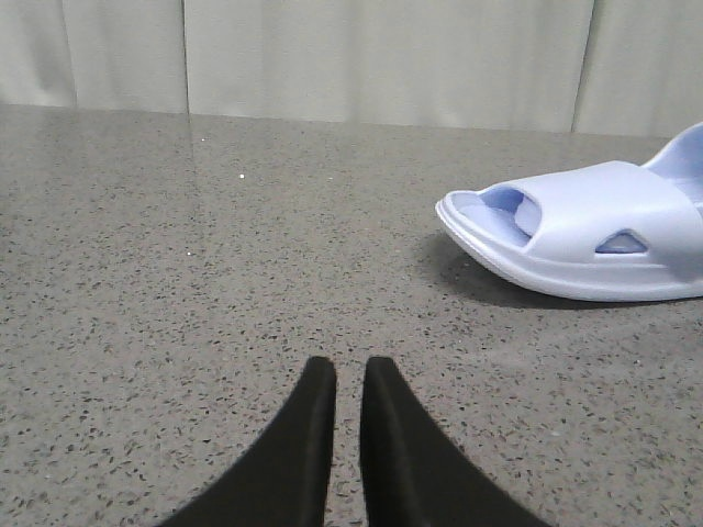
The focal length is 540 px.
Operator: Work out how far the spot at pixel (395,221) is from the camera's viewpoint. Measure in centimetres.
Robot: 38.0
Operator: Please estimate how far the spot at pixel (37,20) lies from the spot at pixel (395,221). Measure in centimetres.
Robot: 45.5
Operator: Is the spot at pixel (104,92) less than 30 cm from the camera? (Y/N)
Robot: N.
